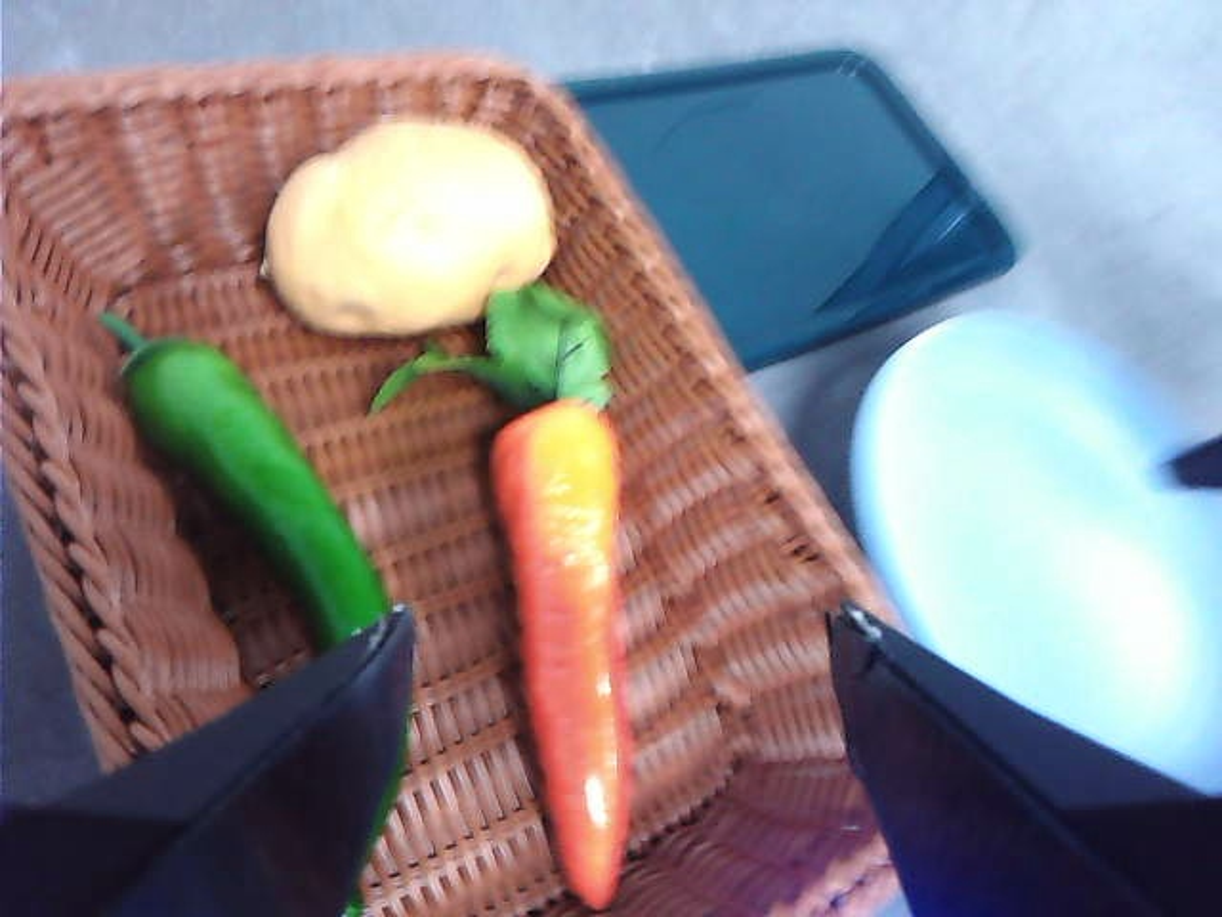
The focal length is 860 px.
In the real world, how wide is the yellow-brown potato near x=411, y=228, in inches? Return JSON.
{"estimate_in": 3.6}
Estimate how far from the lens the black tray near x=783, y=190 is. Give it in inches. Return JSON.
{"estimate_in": 17.2}
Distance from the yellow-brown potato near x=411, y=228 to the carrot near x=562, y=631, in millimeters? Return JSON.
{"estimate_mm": 129}
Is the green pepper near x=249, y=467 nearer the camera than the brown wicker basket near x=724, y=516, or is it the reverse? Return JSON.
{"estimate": "green pepper"}
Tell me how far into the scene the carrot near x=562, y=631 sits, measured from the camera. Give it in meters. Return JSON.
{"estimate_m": 0.254}
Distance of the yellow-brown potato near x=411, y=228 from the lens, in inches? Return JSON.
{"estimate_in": 10.3}
